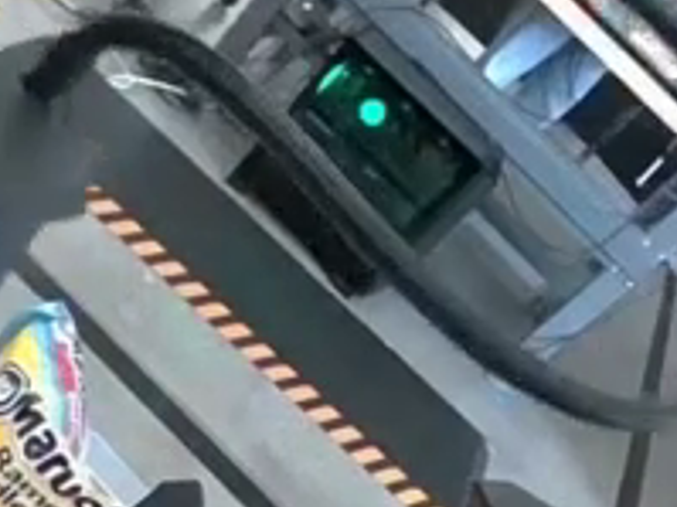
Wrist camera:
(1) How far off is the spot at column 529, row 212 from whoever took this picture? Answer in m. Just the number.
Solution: 2.97
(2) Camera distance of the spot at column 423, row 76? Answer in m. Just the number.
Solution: 2.68
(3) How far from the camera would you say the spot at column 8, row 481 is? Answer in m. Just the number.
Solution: 0.35
